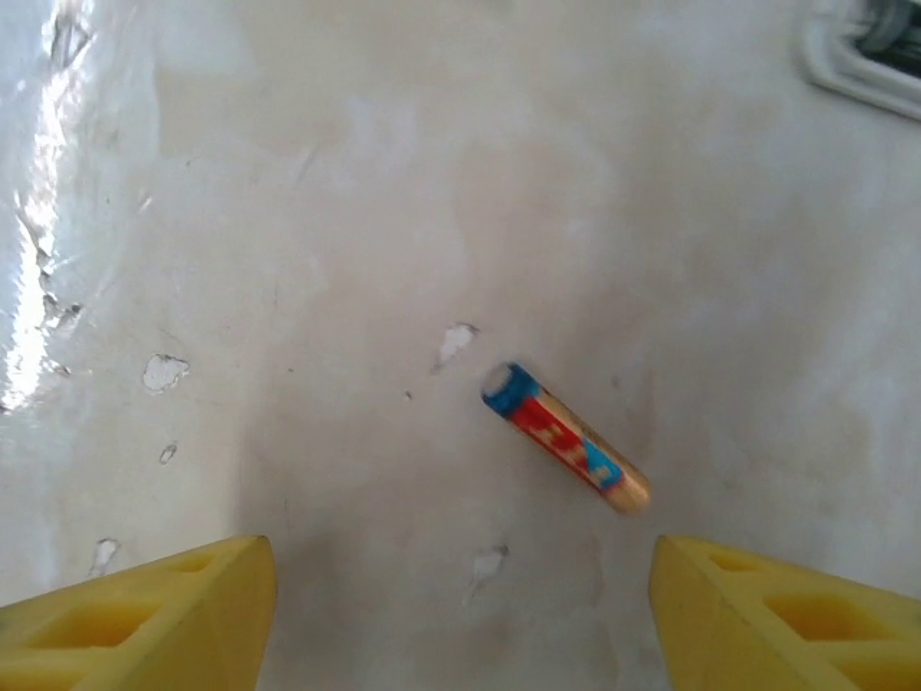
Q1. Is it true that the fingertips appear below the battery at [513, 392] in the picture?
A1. yes

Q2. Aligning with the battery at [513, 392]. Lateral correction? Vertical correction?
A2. right 1.0cm, then up 1.7cm

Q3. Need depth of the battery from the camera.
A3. approx. 11.1cm

